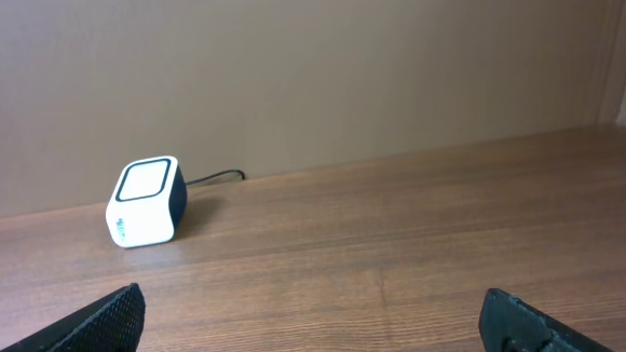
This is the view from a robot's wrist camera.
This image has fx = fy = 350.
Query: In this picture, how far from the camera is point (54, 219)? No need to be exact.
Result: 61 cm
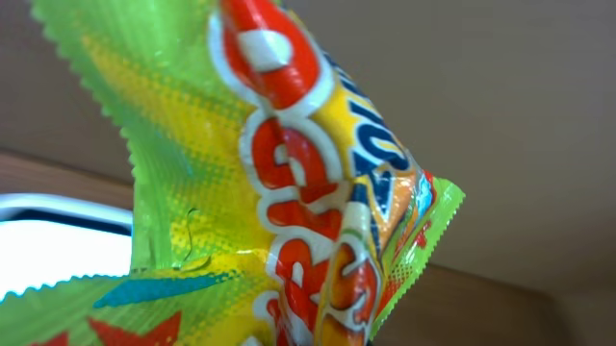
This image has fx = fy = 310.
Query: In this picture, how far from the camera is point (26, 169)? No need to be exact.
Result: 23 cm
